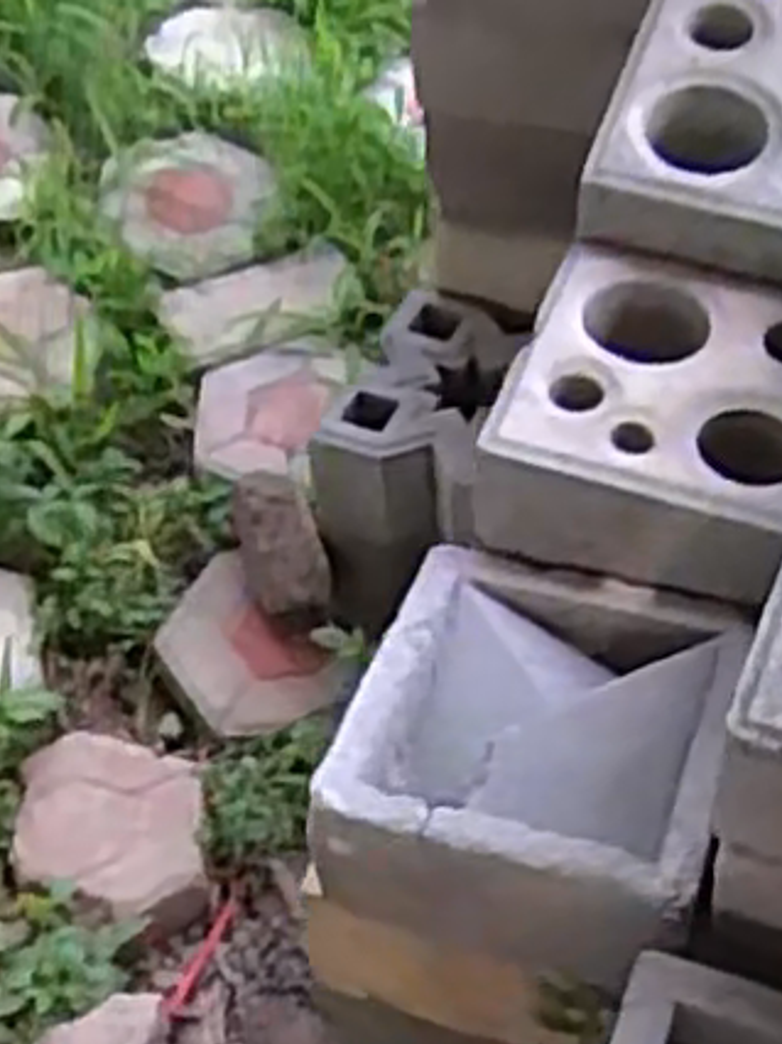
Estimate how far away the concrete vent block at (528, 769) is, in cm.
87.7
